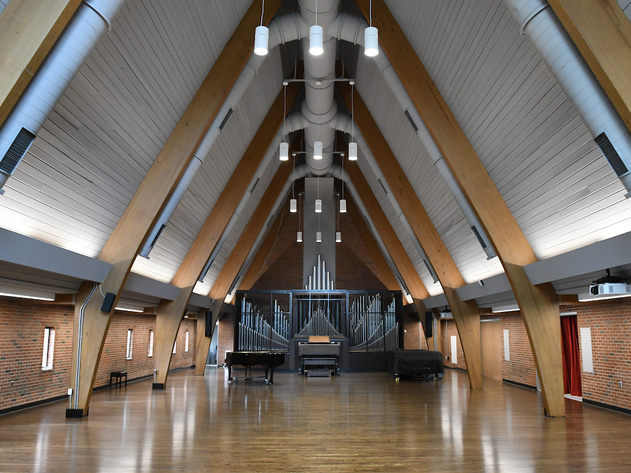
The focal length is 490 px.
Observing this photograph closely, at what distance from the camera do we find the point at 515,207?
7.61 meters

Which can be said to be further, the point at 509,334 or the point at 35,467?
the point at 509,334

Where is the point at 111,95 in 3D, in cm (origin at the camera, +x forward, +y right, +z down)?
(631, -258, -179)

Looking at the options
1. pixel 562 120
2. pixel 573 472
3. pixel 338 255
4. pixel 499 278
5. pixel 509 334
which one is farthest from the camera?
pixel 338 255

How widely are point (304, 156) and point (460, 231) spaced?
682 centimetres

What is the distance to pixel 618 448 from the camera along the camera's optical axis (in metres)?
5.55

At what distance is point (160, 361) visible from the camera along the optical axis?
37.6 ft

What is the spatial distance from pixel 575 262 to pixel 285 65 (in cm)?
717

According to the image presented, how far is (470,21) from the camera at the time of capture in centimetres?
645

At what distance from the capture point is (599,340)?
28.6 feet

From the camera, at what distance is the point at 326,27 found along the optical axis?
8.42m

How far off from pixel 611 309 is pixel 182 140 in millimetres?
7667

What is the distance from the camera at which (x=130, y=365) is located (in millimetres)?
13085

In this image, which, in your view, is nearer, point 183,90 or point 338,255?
point 183,90

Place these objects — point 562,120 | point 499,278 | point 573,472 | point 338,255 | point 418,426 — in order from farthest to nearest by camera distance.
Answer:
point 338,255, point 499,278, point 418,426, point 562,120, point 573,472

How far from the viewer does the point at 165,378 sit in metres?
11.3

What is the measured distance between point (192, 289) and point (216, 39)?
5877mm

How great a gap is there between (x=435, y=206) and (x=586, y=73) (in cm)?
608

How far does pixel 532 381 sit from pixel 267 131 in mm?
8377

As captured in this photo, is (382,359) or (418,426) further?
(382,359)

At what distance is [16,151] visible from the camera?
461 centimetres

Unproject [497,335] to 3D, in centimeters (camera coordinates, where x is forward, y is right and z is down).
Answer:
(1368, 508, 277)

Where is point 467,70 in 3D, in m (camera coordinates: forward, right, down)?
(7.01, 2.17, -2.37)
